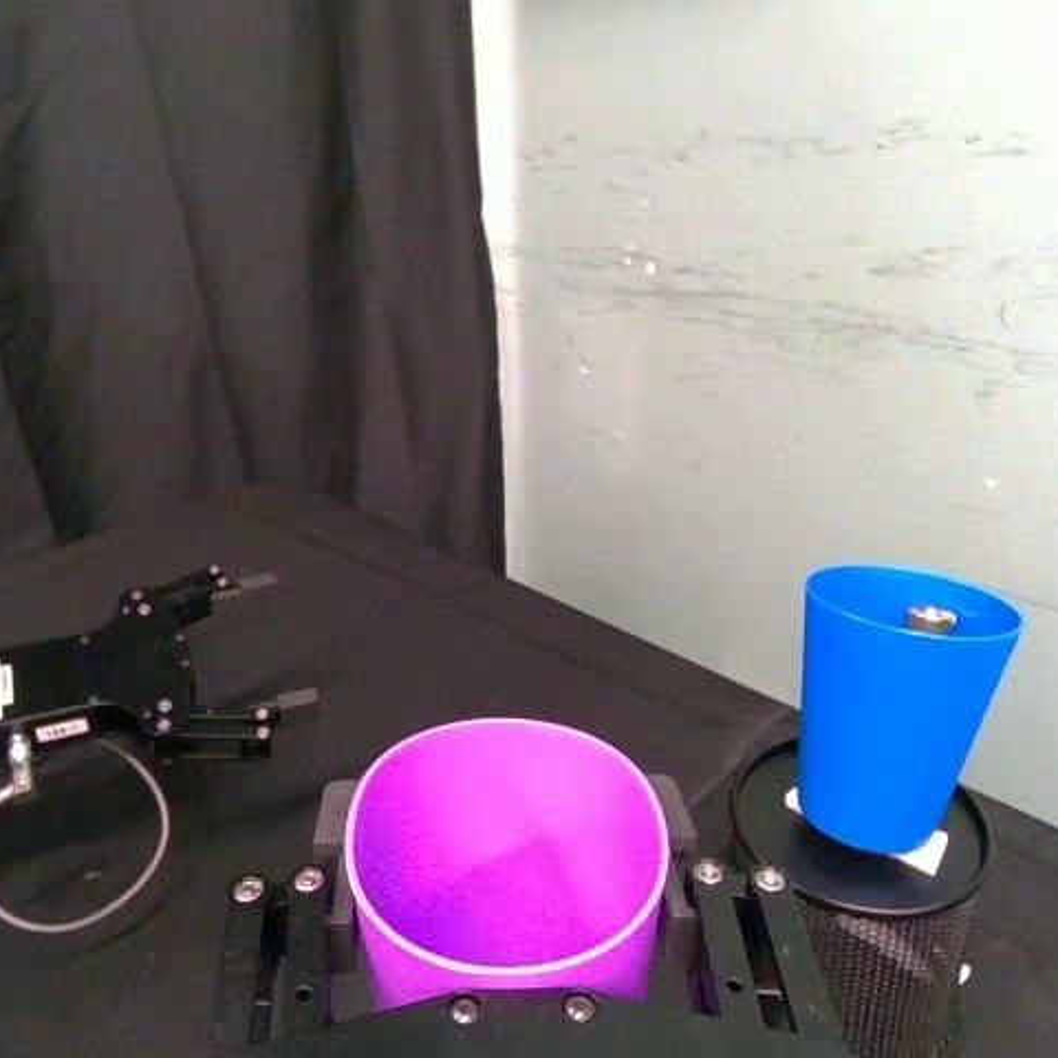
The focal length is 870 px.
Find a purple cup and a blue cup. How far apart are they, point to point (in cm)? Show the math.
Purple cup: pixel (508, 860), depth ≈ 17.2 cm
Blue cup: pixel (900, 677), depth ≈ 25.8 cm
Gap across the image ≈ 12.7 cm
Depth gap = 25.8 - 17.2 = 8.6 cm
Straight-line distance = √(gap across the image² + depth gap²) = √(12.7² + 8.6²) = 15.3 cm
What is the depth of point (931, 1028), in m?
0.30
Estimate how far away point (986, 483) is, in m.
0.66
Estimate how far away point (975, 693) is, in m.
0.26
